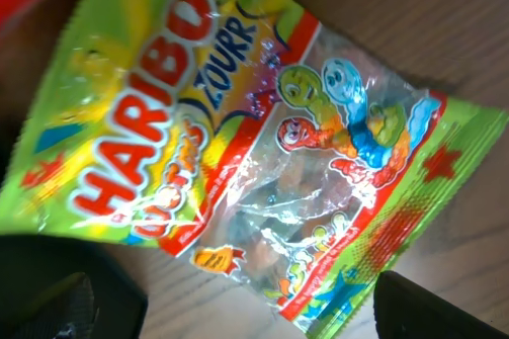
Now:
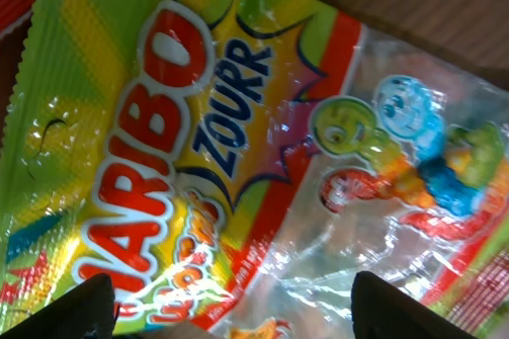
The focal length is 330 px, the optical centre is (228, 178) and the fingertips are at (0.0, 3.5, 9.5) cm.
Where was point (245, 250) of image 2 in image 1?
[218, 170]
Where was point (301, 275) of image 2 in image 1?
[258, 203]
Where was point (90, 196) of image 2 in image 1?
[106, 118]
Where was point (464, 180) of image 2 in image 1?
[378, 140]
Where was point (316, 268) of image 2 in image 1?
[269, 198]
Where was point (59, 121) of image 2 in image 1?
[97, 52]
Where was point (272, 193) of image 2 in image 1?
[244, 126]
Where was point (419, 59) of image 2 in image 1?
[355, 52]
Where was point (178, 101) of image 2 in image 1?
[188, 49]
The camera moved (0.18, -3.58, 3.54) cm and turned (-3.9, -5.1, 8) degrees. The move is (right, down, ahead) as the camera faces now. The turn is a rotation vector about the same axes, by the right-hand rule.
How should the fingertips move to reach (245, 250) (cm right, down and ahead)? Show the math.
In image 1: (218, 170)
Lens distortion: small
Corrected for the turn = (218, 170) rotated by (3.9, 5.1, -8) degrees = (245, 147)
Shift in y = 147 − 250 = -103 px
Pixels from centre = 147 − 178 = -31 px
Depth = (focal length × move down − pixels from centre × move ahead) ÷ shift = (330 × (-3.58) − (-31) × 3.54) ÷ (-103) = (-1181.4 − (-109.74)) ÷ (-103) = -1071.66 ÷ (-103) = 10.4 cm
Right of the camera = (x − centre x) × depth ÷ focal length = (245 − 228) × 10.4 ÷ 330 = 0.5 cm
Down from the camera = (y − centre y) × depth ÷ focal length = (250 − 178) × 10.4 ÷ 330 = 2.3 cm
Offset = (right, down, depth) − fingertips = (0.5, 2.3, 10.4) − (0.0, 3.5, 9.5) = (0.5, -1.2, 0.9) cm
Between the fingers? maybe
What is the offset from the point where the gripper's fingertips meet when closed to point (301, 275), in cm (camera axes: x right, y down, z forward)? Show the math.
In image 1: (258, 203)
Lens distortion: small
Corrected for the turn = (258, 203) rotated by (3.9, 5.1, -8) degrees = (289, 174)
Shift in y = 174 − 275 = -101 px
Pixels from centre = 174 − 178 = -4 px
Depth = (focal length × move down − pixels from centre × move ahead) ÷ shift = (330 × (-3.58) − (-4) × 3.54) ÷ (-101) = (-1181.4 − (-14.16)) ÷ (-101) = -1167.24 ÷ (-101) = 11.6 cm
Right of the camera = (x − centre x) × depth ÷ focal length = (301 − 228) × 11.6 ÷ 330 = 2.6 cm
Down from the camera = (y − centre y) × depth ÷ focal length = (275 − 178) × 11.6 ÷ 330 = 3.4 cm
Offset = (right, down, depth) − fingertips = (2.6, 3.4, 11.6) − (0.0, 3.5, 9.5) = (2.6, -0.1, 2.1) cm
Between the fingers? no
